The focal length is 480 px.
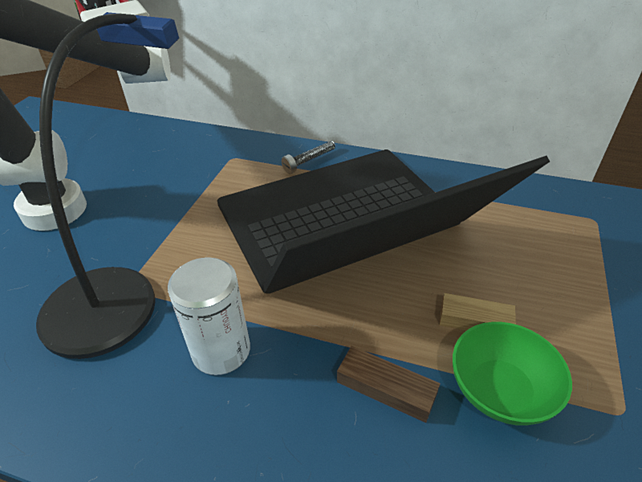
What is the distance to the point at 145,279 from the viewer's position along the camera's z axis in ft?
2.00

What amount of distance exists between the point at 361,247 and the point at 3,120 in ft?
1.50

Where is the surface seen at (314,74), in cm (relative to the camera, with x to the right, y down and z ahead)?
(-1.4, -38.7, 111.6)

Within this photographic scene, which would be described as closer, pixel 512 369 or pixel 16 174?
pixel 512 369

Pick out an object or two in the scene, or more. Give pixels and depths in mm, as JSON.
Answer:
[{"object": "laptop", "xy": [346, 201], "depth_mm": 725}, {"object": "bowl", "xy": [511, 373], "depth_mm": 515}, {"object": "block", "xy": [388, 383], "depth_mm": 490}]

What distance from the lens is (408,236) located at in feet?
2.06

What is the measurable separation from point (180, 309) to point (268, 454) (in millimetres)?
162

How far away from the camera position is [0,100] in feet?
1.86

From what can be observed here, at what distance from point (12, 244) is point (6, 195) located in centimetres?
13.2

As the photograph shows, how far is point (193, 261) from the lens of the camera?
0.48 m

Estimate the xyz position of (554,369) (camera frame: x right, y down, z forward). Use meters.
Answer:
(0.241, 0.132, 0.495)

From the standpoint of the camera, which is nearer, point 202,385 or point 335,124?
point 202,385

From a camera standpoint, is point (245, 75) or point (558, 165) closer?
point (558, 165)

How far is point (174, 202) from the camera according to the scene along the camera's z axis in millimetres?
750

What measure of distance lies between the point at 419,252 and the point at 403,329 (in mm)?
134

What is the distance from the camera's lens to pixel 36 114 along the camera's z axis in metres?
0.97

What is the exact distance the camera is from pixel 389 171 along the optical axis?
0.78 m

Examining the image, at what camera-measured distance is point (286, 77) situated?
114.3 centimetres
